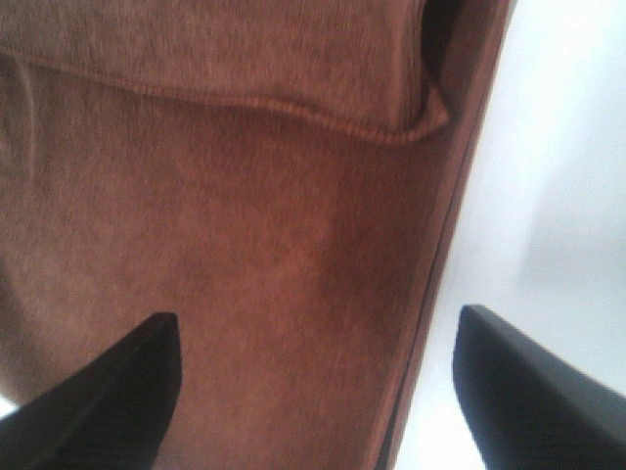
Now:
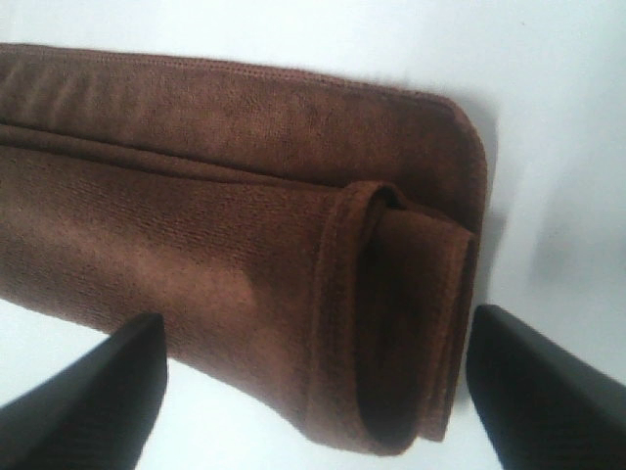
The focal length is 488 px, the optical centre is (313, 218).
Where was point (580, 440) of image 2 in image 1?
on the gripper
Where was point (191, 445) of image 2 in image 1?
hidden
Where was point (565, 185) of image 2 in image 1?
[475, 214]
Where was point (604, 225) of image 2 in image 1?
[509, 252]
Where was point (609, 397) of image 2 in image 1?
on the gripper
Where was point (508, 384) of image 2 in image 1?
on the gripper
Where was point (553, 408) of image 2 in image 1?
on the gripper
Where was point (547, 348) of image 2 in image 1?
on the gripper
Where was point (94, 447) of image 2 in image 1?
on the gripper
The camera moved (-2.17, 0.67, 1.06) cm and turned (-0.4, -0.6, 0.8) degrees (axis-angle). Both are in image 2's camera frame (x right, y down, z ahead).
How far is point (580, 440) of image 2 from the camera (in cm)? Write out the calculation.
Same point in image 1: it moves with the camera, so can't triangulate
Depth ≈ 7.5 cm
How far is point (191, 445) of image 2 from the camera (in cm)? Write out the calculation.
Same point in image 1: hidden, so can't triangulate
Depth ≈ 21.3 cm
